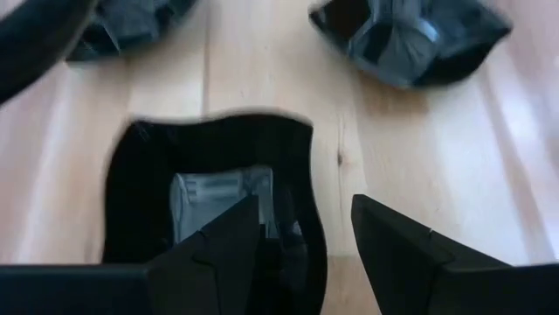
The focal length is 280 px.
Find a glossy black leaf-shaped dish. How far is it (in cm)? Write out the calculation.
Position in the image: (420, 43)
Edges: (334, 43), (495, 43)
Apparent span = 495 - 334 = 161 px
Physical span ≈ 8.8 cm
Distance from the camera = focal length × physical span / apparent span = 280 × 8.8 / 161 = 15.3 cm
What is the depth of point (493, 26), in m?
0.15
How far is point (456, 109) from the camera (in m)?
0.17
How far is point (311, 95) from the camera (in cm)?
17.1
